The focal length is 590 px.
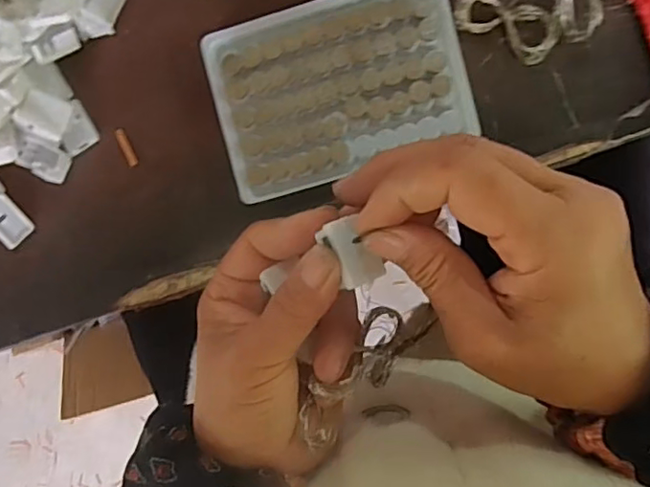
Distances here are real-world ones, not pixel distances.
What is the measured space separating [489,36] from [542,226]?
0.557 feet

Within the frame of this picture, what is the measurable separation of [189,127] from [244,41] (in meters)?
0.055

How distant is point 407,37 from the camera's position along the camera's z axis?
0.318m

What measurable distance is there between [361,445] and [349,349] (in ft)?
0.165

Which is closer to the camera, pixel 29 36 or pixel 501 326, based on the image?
pixel 501 326

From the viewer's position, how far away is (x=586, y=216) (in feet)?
0.632

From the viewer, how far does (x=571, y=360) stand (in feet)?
0.673

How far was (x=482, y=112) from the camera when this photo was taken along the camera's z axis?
322 millimetres

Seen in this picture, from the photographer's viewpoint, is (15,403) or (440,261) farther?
(15,403)

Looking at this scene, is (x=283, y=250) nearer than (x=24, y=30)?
Yes

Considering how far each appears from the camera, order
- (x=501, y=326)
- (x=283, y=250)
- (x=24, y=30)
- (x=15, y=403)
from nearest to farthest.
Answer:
1. (x=501, y=326)
2. (x=283, y=250)
3. (x=24, y=30)
4. (x=15, y=403)

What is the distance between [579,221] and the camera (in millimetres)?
190

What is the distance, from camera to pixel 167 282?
0.331m

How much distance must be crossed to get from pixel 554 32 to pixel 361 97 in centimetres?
10.1

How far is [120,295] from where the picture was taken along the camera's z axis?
33.7 cm

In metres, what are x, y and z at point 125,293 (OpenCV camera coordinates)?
(-0.117, 0.029, 0.334)

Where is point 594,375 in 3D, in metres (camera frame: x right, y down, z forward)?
(0.092, 0.046, 0.209)

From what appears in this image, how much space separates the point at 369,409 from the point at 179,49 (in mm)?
220

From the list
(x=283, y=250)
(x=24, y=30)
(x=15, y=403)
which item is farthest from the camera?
(x=15, y=403)

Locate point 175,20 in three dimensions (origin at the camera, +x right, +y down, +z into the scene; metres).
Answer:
(-0.083, -0.122, 0.324)

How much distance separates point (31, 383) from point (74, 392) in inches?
12.36

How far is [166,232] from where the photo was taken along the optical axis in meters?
0.332

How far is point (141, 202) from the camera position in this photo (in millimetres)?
333
